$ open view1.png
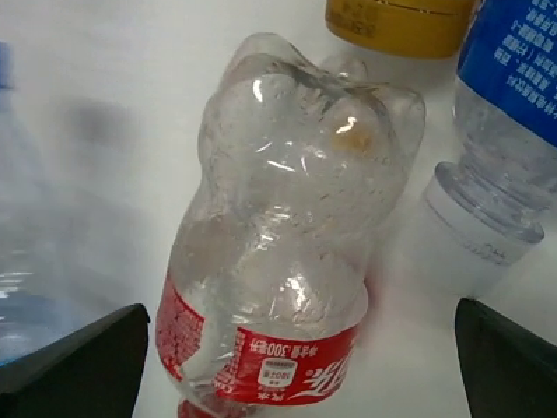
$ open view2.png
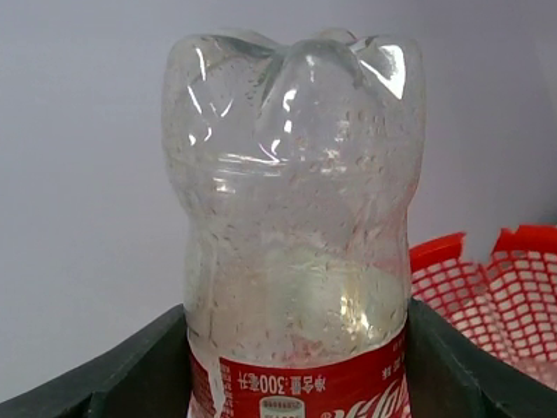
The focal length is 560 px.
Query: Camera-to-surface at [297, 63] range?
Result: Looks like 116 millimetres.
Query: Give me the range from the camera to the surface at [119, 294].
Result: Estimated at 490 millimetres.
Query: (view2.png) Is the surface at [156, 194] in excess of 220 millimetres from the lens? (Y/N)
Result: Y
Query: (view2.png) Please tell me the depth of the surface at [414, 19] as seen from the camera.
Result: It's 511 millimetres away.
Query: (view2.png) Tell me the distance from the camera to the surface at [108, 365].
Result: I'd say 102 millimetres.
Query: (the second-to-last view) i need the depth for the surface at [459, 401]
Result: Estimated at 179 millimetres.
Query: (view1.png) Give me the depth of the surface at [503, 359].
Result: 107 millimetres, roughly.
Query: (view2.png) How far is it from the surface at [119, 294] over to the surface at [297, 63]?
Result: About 414 millimetres, straight-line.
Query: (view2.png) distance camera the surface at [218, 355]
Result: I'd say 119 millimetres.
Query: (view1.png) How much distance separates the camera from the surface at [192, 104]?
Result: Somewhere near 227 millimetres.
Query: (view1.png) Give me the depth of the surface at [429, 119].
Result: It's roughly 175 millimetres from the lens.
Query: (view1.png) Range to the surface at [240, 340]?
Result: Depth: 159 millimetres.
